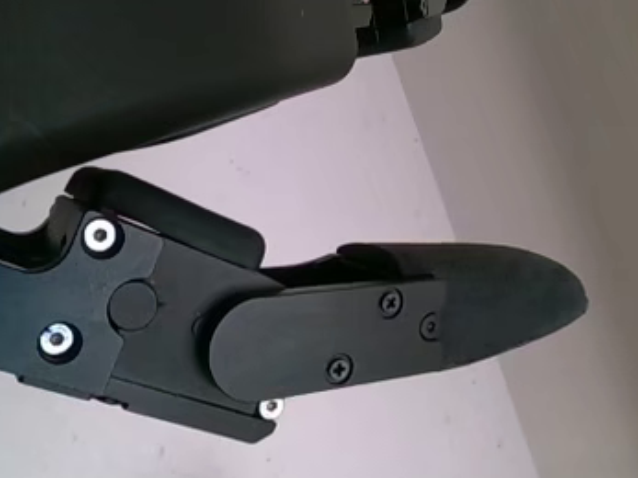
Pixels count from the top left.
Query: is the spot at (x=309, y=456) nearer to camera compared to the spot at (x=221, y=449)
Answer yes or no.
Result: No.
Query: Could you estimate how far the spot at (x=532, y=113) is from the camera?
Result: 20.8 inches.
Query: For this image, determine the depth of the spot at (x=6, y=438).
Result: 8.0 inches.
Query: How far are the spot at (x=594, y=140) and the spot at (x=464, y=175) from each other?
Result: 3.8 inches.
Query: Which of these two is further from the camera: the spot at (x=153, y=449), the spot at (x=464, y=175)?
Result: The spot at (x=464, y=175).
